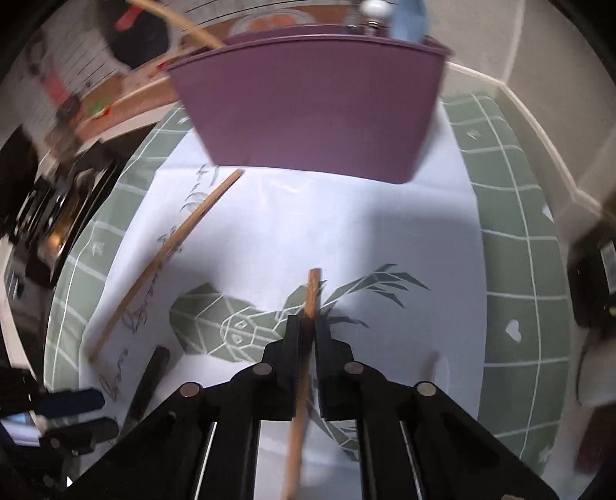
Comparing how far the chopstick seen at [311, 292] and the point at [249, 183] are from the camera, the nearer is the chopstick seen at [311, 292].
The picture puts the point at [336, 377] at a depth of 7.7cm.
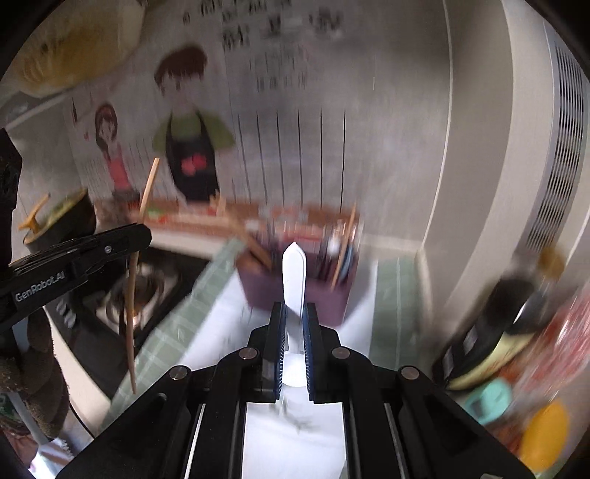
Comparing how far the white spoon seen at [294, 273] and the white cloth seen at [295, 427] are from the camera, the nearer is the white spoon.
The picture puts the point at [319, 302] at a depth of 32.8cm.
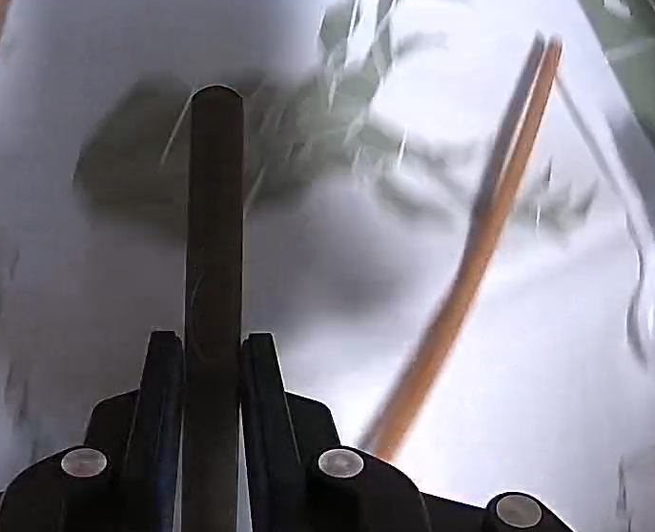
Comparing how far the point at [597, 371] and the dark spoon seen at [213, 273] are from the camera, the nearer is the dark spoon seen at [213, 273].
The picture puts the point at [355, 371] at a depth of 15.6cm.
